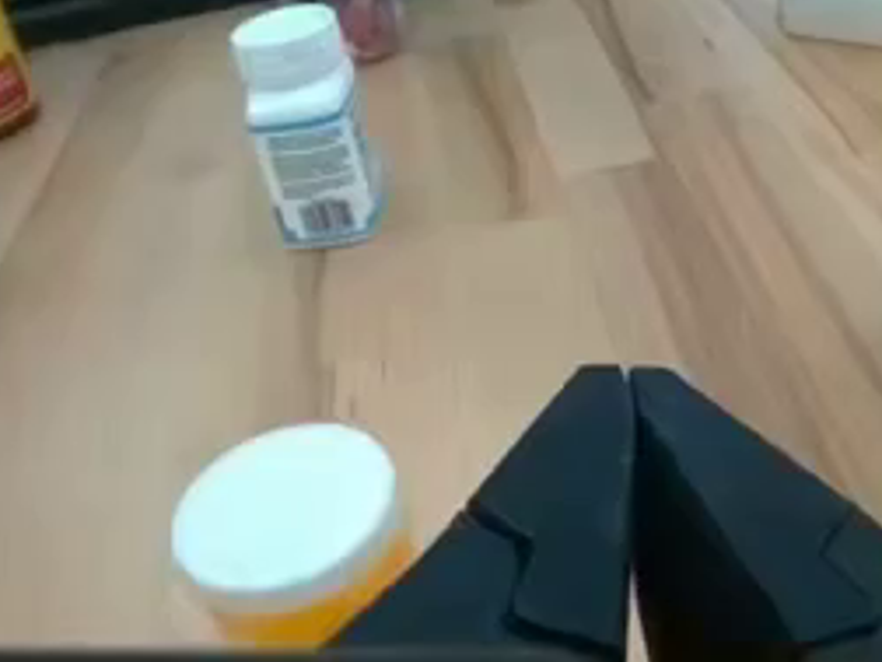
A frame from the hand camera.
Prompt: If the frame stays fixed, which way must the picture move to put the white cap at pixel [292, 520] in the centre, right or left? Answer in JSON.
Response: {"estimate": "right"}

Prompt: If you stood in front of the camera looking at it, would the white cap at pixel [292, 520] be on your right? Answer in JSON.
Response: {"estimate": "yes"}

